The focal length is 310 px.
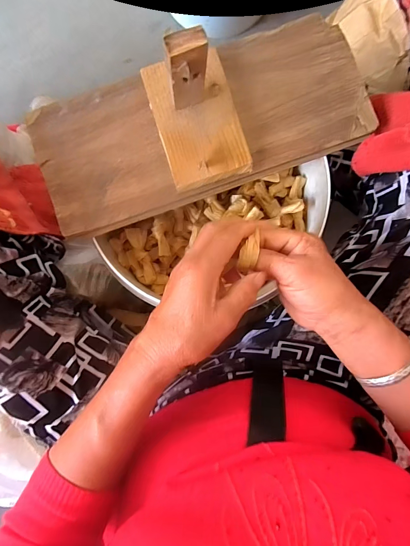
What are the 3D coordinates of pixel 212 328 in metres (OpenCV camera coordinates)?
(0.006, 0.044, 0.245)

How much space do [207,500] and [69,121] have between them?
405 mm

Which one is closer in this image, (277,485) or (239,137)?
(277,485)

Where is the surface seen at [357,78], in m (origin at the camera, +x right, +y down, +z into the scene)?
(0.179, -0.230, 0.368)

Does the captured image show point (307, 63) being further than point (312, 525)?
Yes

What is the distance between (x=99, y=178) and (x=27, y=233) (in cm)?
12.1

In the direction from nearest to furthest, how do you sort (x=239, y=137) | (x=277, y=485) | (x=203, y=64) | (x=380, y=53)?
(x=277, y=485)
(x=203, y=64)
(x=239, y=137)
(x=380, y=53)

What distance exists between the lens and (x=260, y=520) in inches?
8.12

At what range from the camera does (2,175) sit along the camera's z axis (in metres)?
0.433

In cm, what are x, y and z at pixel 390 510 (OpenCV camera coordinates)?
(11.4, 14.6, 19.2)

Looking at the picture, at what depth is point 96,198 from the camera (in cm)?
36.6

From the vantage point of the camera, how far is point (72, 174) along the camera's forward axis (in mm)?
367

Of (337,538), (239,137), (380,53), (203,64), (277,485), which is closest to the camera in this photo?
(337,538)

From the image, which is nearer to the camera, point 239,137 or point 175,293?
point 175,293

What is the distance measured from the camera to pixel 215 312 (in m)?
0.247

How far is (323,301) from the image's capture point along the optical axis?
0.857 ft

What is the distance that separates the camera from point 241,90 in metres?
0.369

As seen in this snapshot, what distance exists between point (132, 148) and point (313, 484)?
36.7cm

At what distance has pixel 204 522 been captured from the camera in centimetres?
21.2

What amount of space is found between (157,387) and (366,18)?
2.372ft

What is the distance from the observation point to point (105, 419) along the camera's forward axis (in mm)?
248

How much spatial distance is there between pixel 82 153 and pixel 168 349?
0.263 meters

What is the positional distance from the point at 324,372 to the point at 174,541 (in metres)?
0.221
